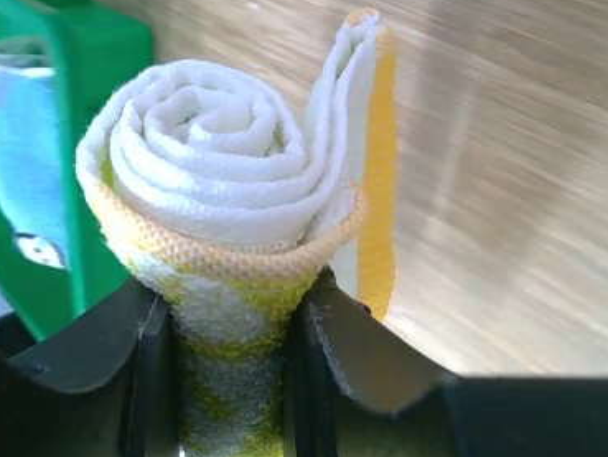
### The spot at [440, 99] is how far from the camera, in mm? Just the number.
222

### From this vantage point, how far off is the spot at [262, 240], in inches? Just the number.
4.1

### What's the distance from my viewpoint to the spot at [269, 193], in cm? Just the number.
10.5

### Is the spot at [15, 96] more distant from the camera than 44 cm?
nope

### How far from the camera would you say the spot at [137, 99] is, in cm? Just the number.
11.6

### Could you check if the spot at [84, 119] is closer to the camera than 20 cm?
nope

